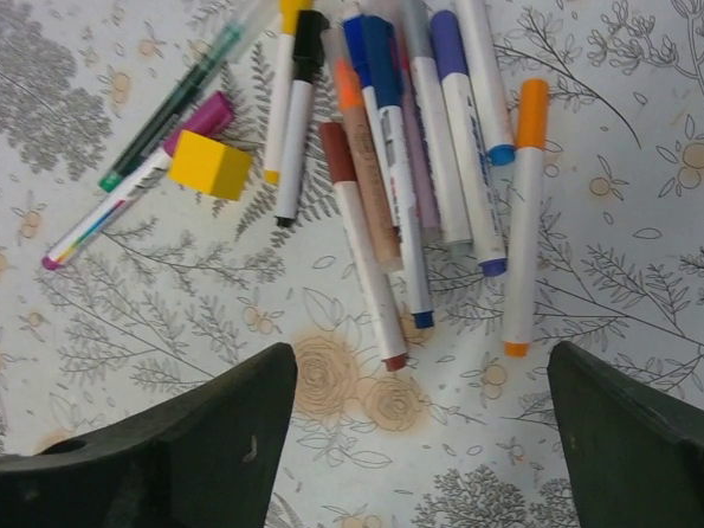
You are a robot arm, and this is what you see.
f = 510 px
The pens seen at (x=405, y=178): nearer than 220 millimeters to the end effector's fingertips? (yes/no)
yes
